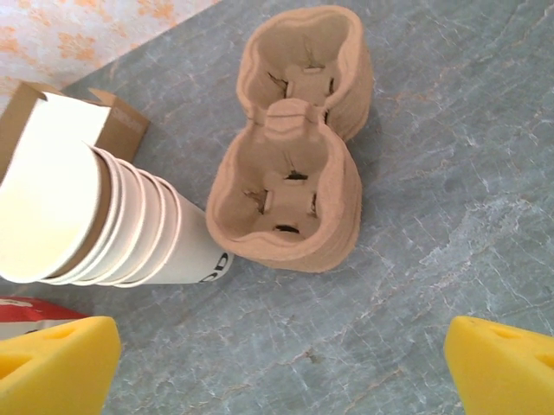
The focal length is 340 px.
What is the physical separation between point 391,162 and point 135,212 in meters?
0.227

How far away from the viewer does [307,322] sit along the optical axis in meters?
0.300

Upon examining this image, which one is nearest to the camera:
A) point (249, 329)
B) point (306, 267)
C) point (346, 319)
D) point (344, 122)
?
point (306, 267)

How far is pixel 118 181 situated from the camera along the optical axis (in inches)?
7.82

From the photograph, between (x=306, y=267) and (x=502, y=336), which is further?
(x=306, y=267)

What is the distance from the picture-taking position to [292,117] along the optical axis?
10.07 inches

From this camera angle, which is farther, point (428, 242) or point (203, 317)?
point (203, 317)

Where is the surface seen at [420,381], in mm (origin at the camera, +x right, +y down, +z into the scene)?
(107, 136, 257)

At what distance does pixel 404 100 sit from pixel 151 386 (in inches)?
14.88

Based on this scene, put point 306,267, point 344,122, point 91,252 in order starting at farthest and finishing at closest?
point 344,122 → point 306,267 → point 91,252

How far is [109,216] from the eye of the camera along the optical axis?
0.188 meters

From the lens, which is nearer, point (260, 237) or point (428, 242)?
point (260, 237)

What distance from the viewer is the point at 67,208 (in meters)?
0.191

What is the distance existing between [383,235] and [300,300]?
9.5 cm

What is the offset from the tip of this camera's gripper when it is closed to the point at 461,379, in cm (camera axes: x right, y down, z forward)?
(4.7, 1.0, -0.7)

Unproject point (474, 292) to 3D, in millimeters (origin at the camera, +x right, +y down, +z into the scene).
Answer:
(152, 69, 263)

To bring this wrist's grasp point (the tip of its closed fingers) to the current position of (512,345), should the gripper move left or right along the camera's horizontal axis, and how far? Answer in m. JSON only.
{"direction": "right", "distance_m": 0.050}

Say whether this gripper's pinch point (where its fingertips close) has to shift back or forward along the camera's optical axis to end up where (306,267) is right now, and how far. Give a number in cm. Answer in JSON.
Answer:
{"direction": "forward", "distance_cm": 15.2}

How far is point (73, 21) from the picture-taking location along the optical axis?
46.0 centimetres

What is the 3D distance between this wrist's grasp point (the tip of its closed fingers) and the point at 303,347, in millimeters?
222

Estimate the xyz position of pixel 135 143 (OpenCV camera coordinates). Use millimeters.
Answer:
(-186, -79, 431)

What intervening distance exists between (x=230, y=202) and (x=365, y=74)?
0.149 metres

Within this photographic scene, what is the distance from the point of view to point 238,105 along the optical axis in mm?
403

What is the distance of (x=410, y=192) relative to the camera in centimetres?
30.3

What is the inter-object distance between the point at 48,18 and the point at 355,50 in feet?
1.433

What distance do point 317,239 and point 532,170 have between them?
7.82 inches

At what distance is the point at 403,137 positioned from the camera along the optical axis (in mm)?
320
